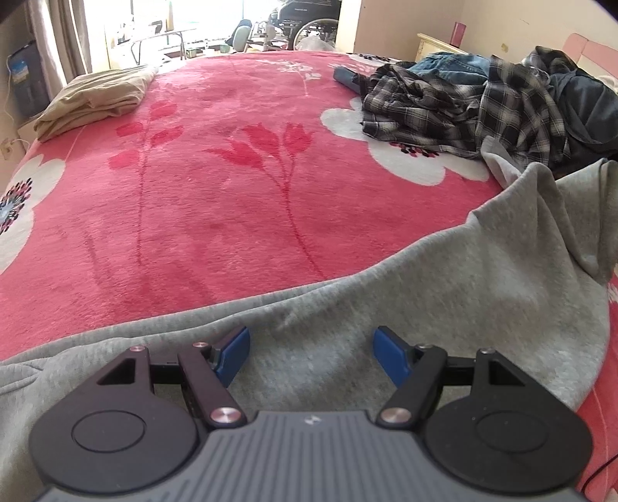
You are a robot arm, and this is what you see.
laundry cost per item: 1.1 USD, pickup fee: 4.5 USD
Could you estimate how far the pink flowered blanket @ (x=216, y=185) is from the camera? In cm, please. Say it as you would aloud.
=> Twenty-six centimetres.
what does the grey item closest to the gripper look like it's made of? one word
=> Fabric
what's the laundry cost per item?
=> The laundry cost per item is 1.1 USD.
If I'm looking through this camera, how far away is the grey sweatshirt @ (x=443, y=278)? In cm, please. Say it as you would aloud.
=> Seventeen centimetres.
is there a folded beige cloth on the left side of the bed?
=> Yes, a folded beige cloth is lying near the left edge of the bed.
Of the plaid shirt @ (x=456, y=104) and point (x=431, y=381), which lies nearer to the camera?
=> Point (x=431, y=381).
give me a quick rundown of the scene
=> The gripper is over a bed with a pinkish-red floral cover, and a grey garment is spread out right in front of it. There's a pile of dark and checked clothes at the far right and a folded beige cloth at the far left. A bright area with a wheelchair and other items is visible in the background.
